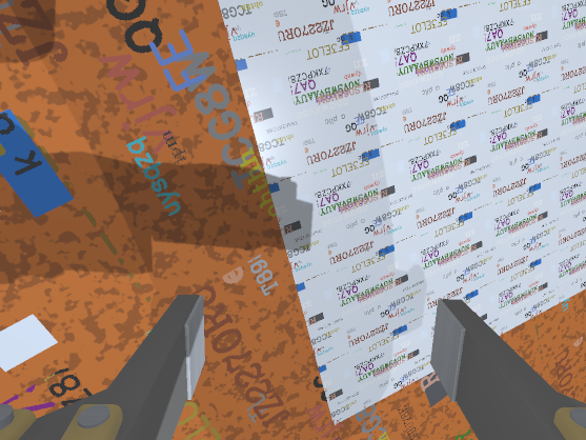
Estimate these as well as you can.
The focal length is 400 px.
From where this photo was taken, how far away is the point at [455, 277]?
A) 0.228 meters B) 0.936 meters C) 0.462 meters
A
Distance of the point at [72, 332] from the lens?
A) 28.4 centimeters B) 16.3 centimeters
B
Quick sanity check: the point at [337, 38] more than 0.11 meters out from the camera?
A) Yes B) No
A
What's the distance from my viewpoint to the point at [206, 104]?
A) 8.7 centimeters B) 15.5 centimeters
B
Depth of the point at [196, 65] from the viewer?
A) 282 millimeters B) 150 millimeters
B
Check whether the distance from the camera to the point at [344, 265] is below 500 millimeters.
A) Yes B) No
A
